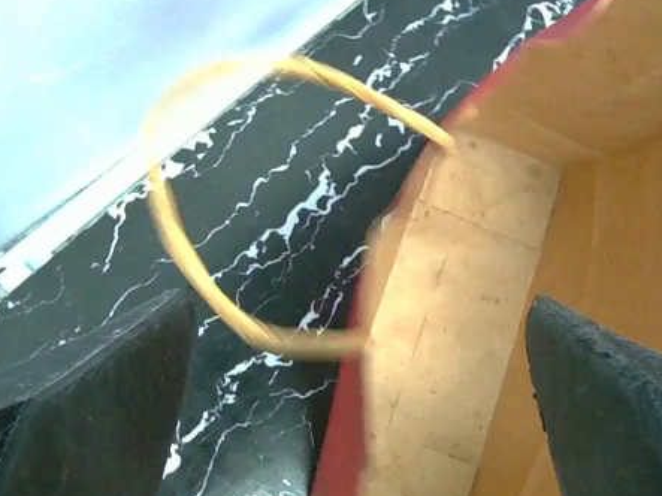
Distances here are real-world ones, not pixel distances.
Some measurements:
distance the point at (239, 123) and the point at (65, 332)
19.7 centimetres
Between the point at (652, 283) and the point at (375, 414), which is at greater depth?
The point at (375, 414)
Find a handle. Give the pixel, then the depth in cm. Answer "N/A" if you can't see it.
(180, 250), 43.7 centimetres
